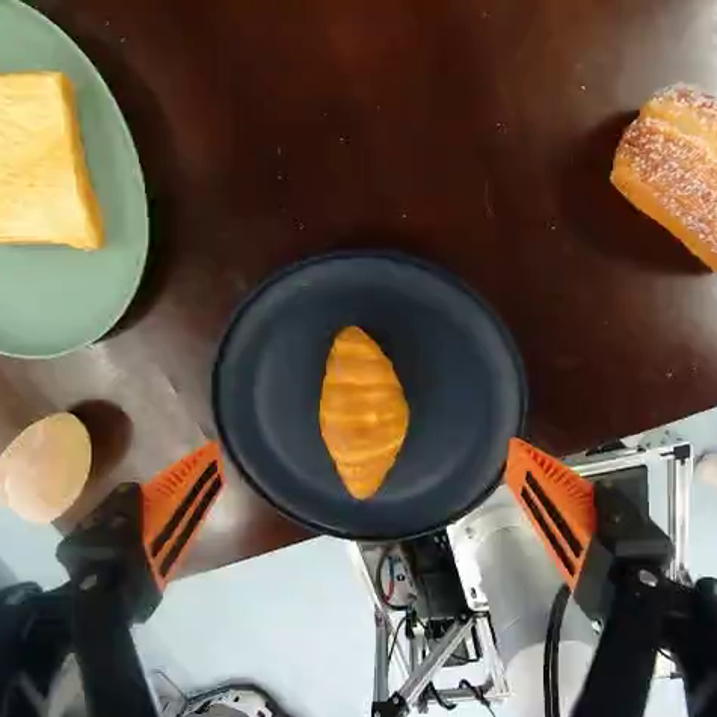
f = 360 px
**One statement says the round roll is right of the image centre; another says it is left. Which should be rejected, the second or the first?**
the second

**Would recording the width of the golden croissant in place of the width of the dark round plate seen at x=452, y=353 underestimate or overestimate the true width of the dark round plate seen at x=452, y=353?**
underestimate

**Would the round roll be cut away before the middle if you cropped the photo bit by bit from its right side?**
yes

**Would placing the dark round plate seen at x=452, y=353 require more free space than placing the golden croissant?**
yes

